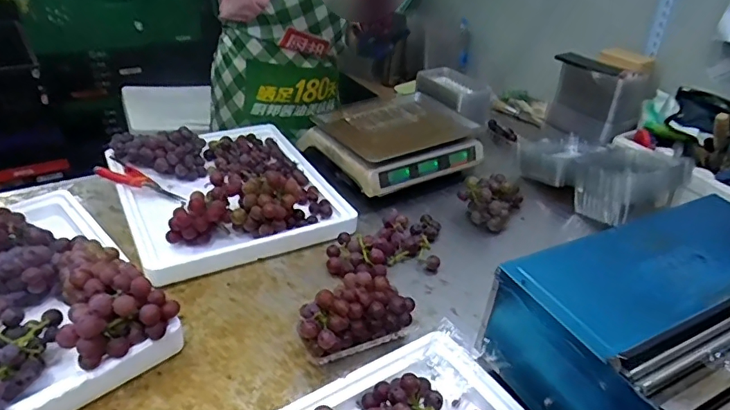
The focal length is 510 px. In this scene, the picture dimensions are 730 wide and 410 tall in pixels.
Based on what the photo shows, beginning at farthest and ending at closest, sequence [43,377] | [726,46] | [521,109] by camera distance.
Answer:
1. [521,109]
2. [726,46]
3. [43,377]

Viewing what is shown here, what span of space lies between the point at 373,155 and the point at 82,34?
5.026 feet

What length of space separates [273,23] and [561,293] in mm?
914

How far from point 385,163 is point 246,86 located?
45.2 centimetres

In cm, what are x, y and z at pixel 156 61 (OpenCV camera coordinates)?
(-88.0, -60.5, 213.7)

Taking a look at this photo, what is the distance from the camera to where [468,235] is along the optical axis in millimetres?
1029

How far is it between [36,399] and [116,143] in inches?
24.86

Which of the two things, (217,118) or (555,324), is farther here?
(217,118)

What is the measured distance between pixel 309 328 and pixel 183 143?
57.4 centimetres

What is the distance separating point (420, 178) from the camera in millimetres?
1113

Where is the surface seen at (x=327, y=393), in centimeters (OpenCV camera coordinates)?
(-4.7, 23.9, 64.0)

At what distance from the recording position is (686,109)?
1.103 meters

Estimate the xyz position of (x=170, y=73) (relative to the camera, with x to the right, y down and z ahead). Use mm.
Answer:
(-839, -564, 2174)

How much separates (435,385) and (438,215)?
440mm

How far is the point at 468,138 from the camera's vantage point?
46.60 inches

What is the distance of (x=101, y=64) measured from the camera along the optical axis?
2.026m

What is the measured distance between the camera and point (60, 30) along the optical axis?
6.298 feet

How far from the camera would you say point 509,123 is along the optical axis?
1.429m

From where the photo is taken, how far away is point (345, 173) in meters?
1.119

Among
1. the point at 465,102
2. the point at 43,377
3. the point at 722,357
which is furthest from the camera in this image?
the point at 465,102

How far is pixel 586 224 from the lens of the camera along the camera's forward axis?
1072 millimetres

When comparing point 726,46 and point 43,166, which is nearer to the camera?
point 726,46

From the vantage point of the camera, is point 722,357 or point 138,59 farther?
point 138,59
